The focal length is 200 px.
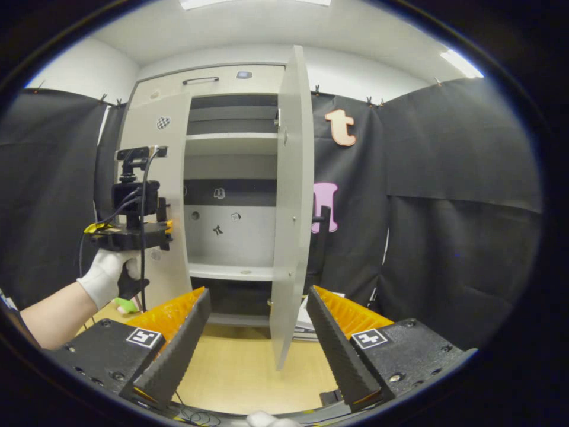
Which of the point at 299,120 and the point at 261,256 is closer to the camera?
the point at 299,120

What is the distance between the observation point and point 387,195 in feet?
3.507

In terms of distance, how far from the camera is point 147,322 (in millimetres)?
70

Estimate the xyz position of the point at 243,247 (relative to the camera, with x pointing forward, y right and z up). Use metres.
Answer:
(0.828, -0.184, -0.172)

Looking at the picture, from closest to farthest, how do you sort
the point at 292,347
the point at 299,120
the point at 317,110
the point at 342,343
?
1. the point at 342,343
2. the point at 299,120
3. the point at 292,347
4. the point at 317,110

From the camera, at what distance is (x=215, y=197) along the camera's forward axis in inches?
30.36

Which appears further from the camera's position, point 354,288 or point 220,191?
point 354,288

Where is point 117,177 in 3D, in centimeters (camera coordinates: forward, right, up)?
(38.3, -47.7, 12.6)

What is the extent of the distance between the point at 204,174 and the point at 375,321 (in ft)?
2.647

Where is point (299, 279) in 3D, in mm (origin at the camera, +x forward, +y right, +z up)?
(256, 23, -107)

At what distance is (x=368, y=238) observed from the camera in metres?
1.073

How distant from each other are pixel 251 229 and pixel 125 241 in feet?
2.126

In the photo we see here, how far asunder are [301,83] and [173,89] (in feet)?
1.466

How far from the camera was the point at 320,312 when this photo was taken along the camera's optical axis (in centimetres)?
11.4

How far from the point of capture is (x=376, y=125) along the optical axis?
39.72 inches

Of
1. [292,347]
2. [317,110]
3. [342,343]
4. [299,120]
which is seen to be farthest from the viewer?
[317,110]

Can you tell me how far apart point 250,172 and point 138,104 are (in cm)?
54.5

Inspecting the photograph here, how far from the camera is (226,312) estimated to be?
0.649 m

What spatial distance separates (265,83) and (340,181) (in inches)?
28.54

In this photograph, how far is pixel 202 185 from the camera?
0.749 metres

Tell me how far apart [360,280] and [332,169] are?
2.653 ft

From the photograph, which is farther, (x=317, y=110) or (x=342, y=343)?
(x=317, y=110)

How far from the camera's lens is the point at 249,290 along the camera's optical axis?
0.772m
